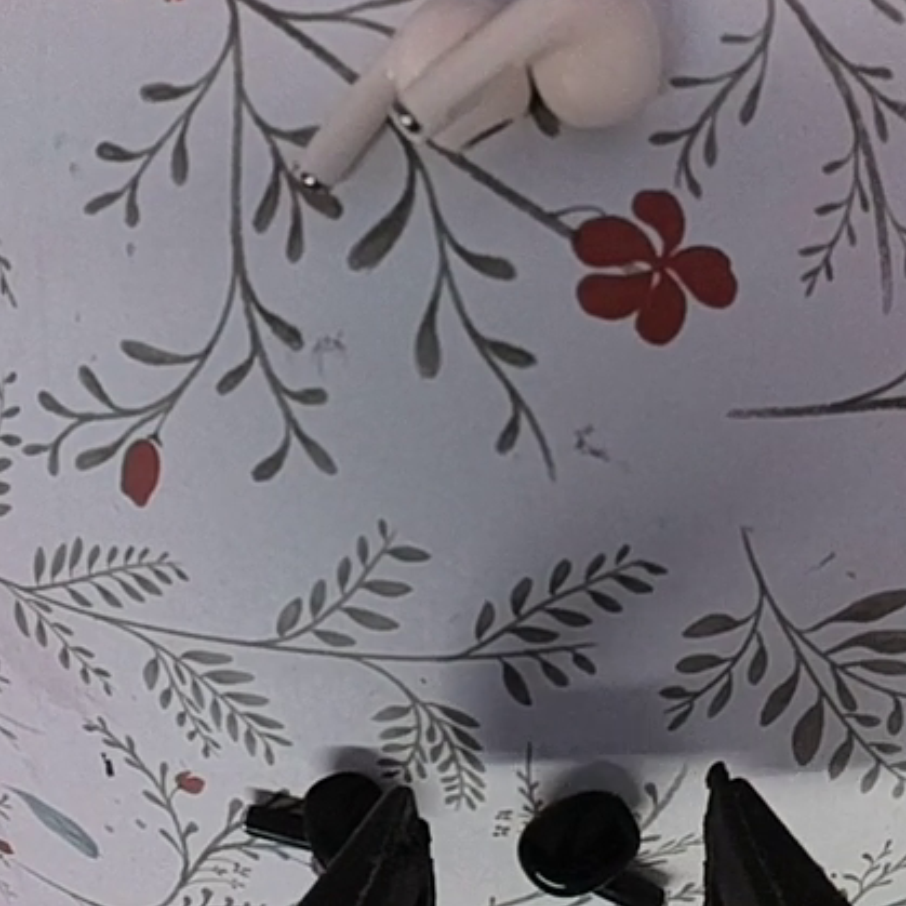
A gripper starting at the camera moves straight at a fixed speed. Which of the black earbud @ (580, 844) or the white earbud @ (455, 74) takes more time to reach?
The black earbud
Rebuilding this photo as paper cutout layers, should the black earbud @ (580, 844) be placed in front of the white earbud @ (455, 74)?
No
